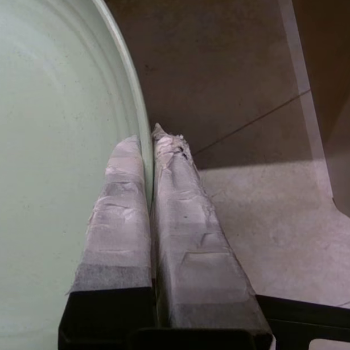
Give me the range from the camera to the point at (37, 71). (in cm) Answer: Approx. 15.7 cm.
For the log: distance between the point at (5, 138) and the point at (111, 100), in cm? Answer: Approx. 6.1 cm.
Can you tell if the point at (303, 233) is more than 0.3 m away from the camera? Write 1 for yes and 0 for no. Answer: 1
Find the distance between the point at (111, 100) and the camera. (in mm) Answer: Approx. 148 mm.
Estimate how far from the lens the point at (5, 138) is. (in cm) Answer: Approx. 16.8 cm.
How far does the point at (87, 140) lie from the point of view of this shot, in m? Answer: Approx. 0.157 m.
